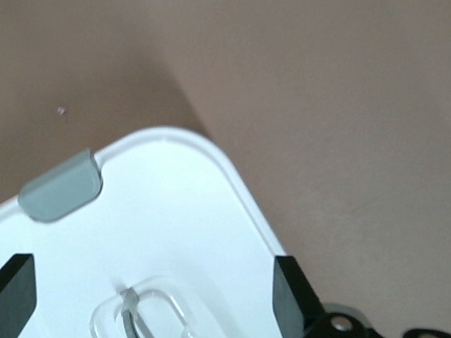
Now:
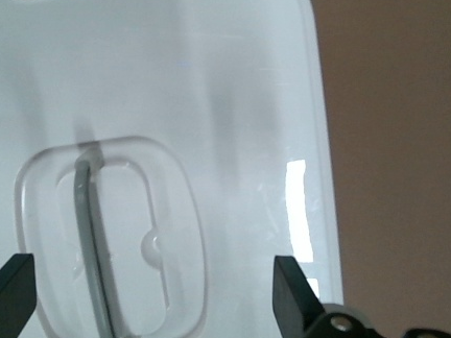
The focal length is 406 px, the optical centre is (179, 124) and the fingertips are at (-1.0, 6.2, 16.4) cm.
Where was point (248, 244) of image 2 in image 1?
[248, 317]
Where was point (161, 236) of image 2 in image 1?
[192, 328]
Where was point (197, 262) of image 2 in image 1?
[222, 336]
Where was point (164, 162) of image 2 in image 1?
[175, 283]
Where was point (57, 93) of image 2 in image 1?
[94, 269]
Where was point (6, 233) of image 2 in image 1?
out of view
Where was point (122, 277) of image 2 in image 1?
out of view
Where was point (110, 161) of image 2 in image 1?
[142, 295]
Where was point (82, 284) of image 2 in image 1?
out of view
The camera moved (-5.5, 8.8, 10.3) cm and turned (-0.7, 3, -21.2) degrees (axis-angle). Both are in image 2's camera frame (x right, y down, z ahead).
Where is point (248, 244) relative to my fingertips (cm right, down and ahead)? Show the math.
Same point in image 1: (248, 317)
Lens distortion: small
Without the rotation = (248, 317) rotated by (0.7, -3, 21.2) degrees = (154, 318)
Shift in x = 154 - 248 = -94 px
Pixels from centre = 154 - 179 = -25 px
Depth = (focal length * move right - pixels from centre * move ahead) / shift = (406 * (-5.5) - (-25) * 10.3) / (-94) = (-2233 - (-257.5)) / (-94) = -1975.5 / (-94) = 21.0 cm
Right of the camera = (x - centre x) * depth / focal length = (248 - 179) * 21.0 / 406 = 3.6 cm
Down from the camera = (y - centre y) * depth / focal length = (244 - 124) * 21.0 / 406 = 6.2 cm
From the fingertips = (right, down, depth) - fingertips = (3.6, 6.2, 21.0) - (-1.0, 6.2, 16.4) = (4.6, 0.0, 4.6) cm
Between the fingers? no
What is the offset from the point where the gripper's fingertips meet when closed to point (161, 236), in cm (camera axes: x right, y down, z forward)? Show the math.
Same point in image 1: (192, 328)
Lens distortion: small
Without the rotation = (192, 328) rotated by (0.7, -3, 21.2) degrees = (98, 310)
Shift in y = 310 - 236 = 74 px
Pixels from centre = 310 - 124 = 186 px
Depth = (focal length * move down - pixels from centre * move ahead) / shift = (406 * 8.8 - 186 * 10.3) / 74 = (3572.8 - 1915.8) / 74 = 1657 / 74 = 22.4 cm
Right of the camera = (x - centre x) * depth / focal length = (161 - 179) * 22.4 / 406 = -1.0 cm
Down from the camera = (y - centre y) * depth / focal length = (236 - 124) * 22.4 / 406 = 6.2 cm
From the fingertips = (right, down, depth) - fingertips = (-1.0, 6.2, 22.4) - (-1.0, 6.2, 16.4) = (0.0, 0.0, 6.0) cm
Between the fingers? no
